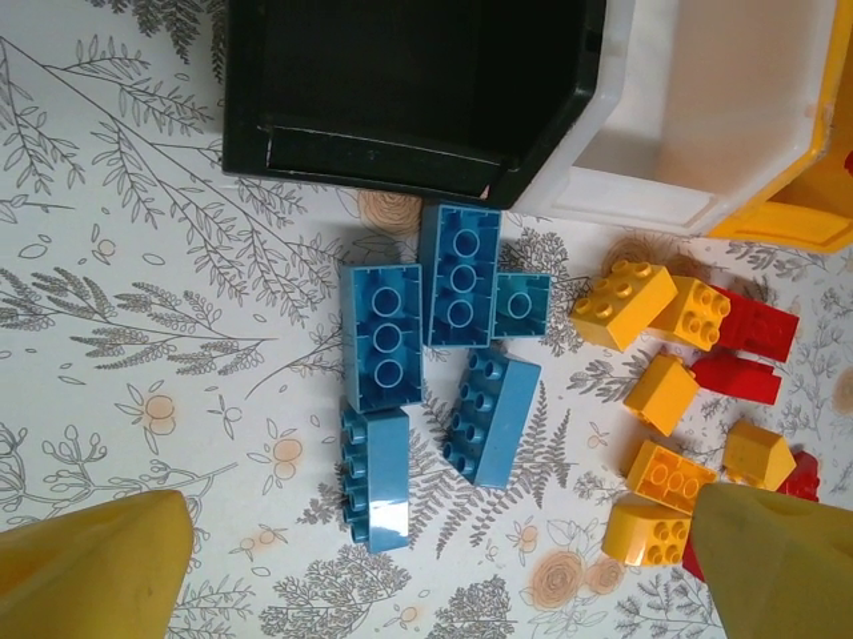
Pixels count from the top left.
| shift to point the fingers at the black bin located at (400, 80) | left by 1.6 centimetres, up by 6.8 centimetres |
| gripper line to the white bin located at (693, 120), vertical (wrist cam) | up by 4.8 centimetres |
| the white bin located at (693, 120) lateral position vs fingertips | right by 13.7 centimetres |
